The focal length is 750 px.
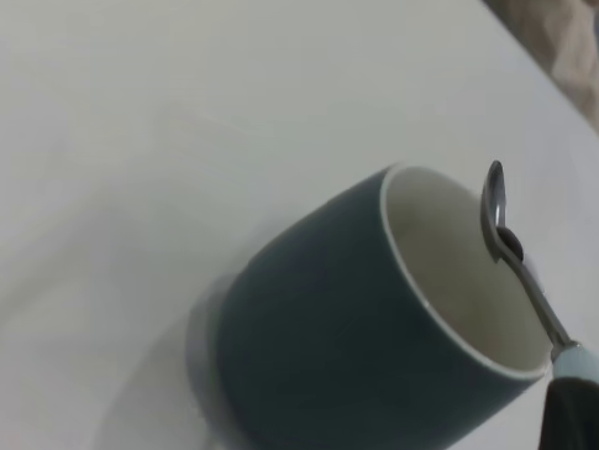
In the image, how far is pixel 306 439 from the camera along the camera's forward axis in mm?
228

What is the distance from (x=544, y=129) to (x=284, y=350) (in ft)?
1.549

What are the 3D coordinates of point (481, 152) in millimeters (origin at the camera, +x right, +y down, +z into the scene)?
(123, -49, 511)

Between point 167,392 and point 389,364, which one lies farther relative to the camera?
point 167,392

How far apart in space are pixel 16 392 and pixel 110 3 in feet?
0.624

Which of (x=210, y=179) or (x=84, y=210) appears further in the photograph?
(x=210, y=179)

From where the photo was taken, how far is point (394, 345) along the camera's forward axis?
0.664 ft

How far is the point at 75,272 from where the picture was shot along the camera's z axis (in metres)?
0.244

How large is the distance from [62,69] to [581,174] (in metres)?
0.464

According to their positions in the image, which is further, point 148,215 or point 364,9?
point 364,9

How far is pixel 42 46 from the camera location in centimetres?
29.5

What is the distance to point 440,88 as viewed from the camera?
0.526m

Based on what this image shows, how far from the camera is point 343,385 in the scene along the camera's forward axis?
213mm

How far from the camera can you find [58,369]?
0.222m

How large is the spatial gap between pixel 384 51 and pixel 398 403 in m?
0.335

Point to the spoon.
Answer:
[513, 255]

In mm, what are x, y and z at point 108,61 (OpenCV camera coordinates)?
(-77, -66, 314)

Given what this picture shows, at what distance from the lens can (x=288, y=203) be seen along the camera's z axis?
1.105ft
